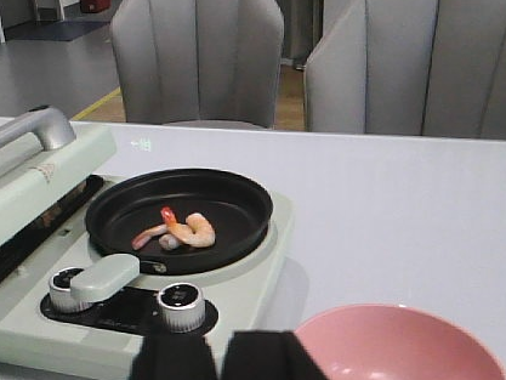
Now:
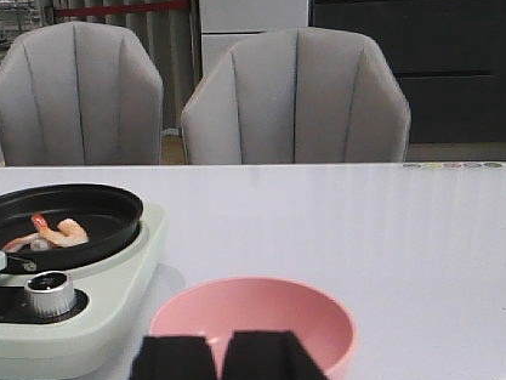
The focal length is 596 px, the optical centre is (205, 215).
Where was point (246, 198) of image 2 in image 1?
[376, 179]
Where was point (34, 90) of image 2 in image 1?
[153, 28]
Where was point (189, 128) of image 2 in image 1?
[313, 80]
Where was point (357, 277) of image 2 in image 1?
[501, 294]
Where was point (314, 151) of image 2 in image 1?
[449, 109]
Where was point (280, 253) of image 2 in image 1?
[413, 254]
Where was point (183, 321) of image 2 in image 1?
[312, 343]
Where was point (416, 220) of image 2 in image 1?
out of view
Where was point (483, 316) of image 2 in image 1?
out of view
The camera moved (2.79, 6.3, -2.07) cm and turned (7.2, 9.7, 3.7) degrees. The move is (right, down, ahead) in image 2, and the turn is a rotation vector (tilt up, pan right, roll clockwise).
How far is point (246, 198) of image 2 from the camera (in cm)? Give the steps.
Match in image 1: (376, 179)
Lens distortion: small
Corrected for the turn = (376, 179) rotated by (-7.2, -9.7, -3.7) degrees = (271, 247)
Shift in y = 247 - 198 = 49 px
Pixels from centre = 247 - 215 = 32 px
Depth = (focal length * move down - pixels from centre * move ahead) / shift = (596 * 6.3 - 32 * (-2.07)) / 49 = (3754.8 - (-66.24)) / 49 = 3821.04 / 49 = 78.0 cm
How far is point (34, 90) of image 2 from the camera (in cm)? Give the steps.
Match in image 1: (153, 28)
Lens distortion: small
Corrected for the turn = (153, 28) rotated by (-7.2, -9.7, -3.7) degrees = (42, 110)
Shift in y = 110 - 90 = 20 px
Pixels from centre = 110 - 215 = -105 px
Depth = (focal length * move down - pixels from centre * move ahead) / shift = (596 * 6.3 - (-105) * (-2.07)) / 20 = (3754.8 - 217.35) / 20 = 3537.45 / 20 = 176.9 cm
